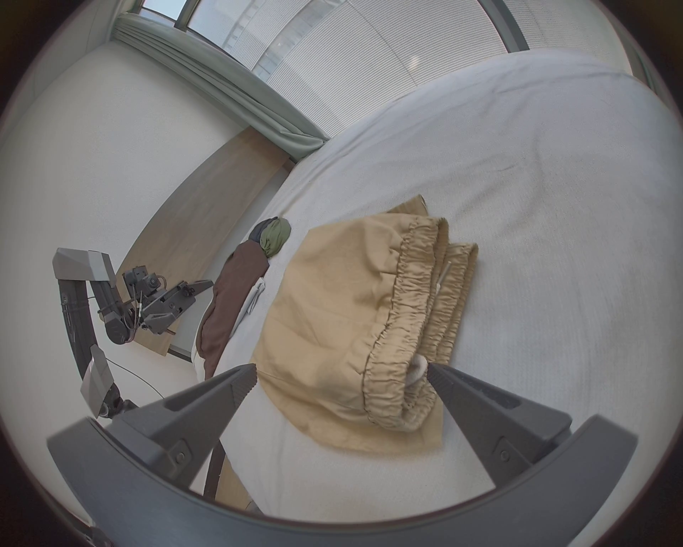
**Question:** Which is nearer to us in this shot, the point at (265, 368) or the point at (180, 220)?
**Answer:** Between the point at (265, 368) and the point at (180, 220), the one more in the foreground is the point at (265, 368).

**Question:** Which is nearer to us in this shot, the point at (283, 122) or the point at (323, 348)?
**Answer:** Between the point at (283, 122) and the point at (323, 348), the one more in the foreground is the point at (323, 348).

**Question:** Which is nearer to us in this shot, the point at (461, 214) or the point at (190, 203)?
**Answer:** Between the point at (461, 214) and the point at (190, 203), the one more in the foreground is the point at (461, 214).

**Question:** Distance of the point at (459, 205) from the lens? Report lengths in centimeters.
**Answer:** From where the picture was taken, the point at (459, 205) is about 16.7 cm away.

